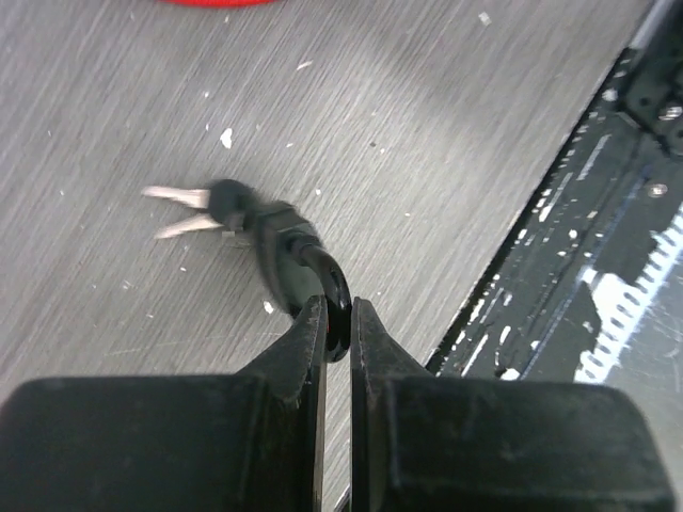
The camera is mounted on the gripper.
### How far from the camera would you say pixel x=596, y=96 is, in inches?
11.6in

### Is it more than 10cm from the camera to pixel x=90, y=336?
Yes

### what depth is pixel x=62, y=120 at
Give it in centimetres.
23.1cm

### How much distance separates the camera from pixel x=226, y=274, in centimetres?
25.9cm

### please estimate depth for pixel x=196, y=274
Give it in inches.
10.0in

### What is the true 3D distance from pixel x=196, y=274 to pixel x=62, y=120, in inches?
4.5in

